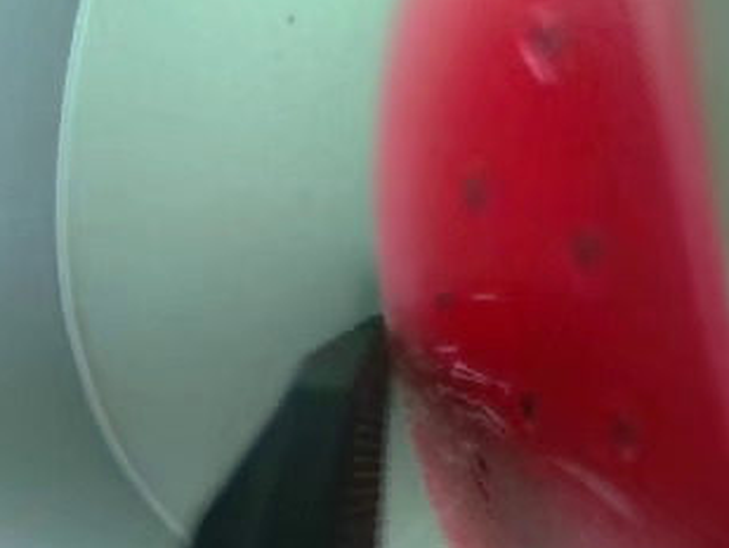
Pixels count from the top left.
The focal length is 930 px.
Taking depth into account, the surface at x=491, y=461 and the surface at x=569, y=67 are 2 in apart.
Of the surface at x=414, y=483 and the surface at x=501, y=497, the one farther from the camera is the surface at x=414, y=483.
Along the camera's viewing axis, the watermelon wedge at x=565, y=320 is 4 in out.
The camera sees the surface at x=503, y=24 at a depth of 4 in.
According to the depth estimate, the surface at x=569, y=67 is 4 in from the camera.
